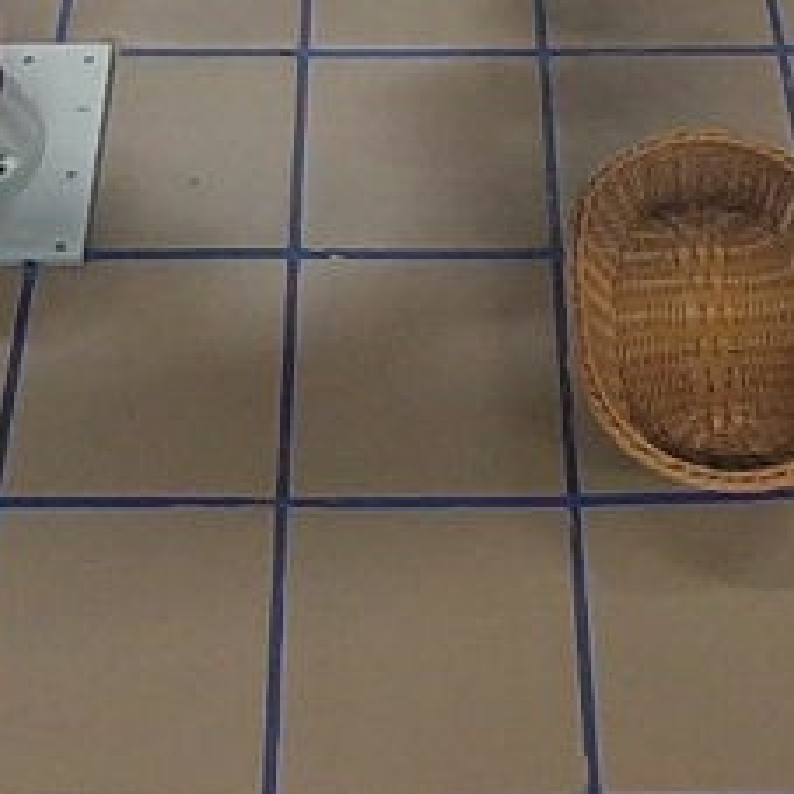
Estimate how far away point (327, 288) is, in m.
1.159
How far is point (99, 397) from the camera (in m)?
1.113
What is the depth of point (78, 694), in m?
0.986
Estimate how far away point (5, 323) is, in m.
1.147
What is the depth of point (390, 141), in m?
1.242
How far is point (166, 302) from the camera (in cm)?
115.5
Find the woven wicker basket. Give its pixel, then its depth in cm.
(725, 285), 113.9 cm
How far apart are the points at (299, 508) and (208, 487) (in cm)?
7.9
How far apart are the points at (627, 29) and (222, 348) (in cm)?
53.0
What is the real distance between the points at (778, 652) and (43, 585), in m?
0.579
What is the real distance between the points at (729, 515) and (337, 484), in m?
0.322
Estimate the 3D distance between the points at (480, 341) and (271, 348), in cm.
18.4
